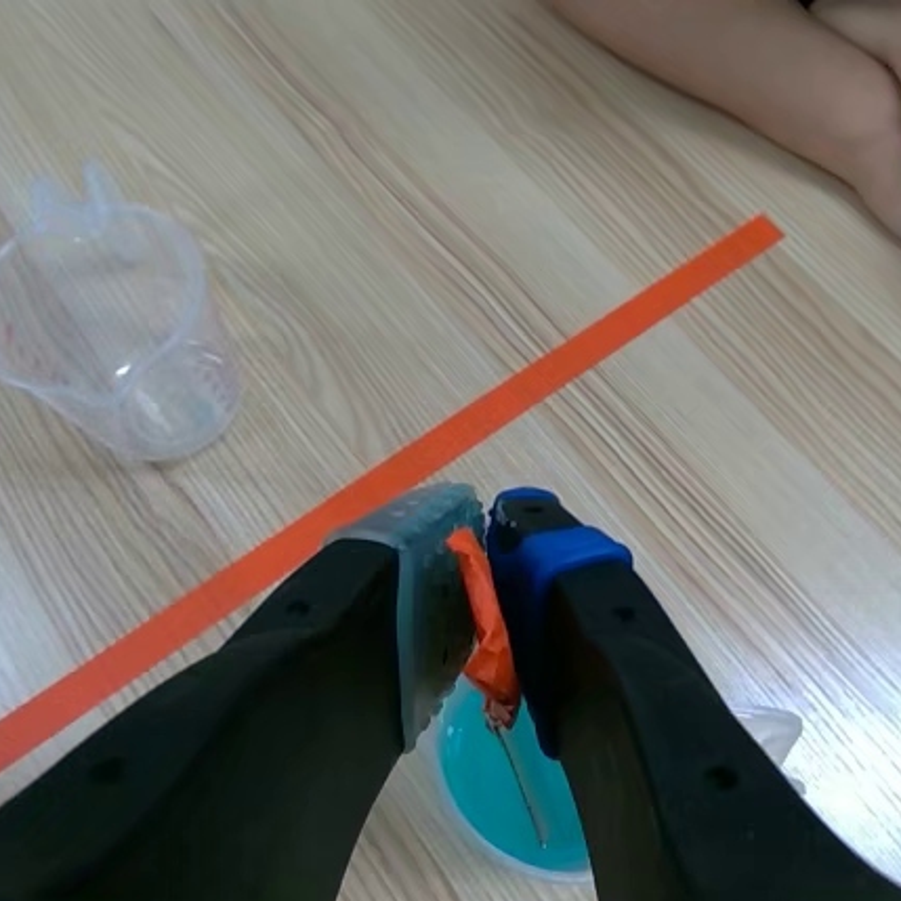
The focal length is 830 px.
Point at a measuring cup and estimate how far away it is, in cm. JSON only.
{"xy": [93, 316], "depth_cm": 39.4}
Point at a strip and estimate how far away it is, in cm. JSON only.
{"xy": [9, 740], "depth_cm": 34.9}
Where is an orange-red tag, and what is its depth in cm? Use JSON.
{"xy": [494, 677], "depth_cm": 10.6}
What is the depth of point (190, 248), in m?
0.344
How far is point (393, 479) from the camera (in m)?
0.398
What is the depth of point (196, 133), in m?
0.476
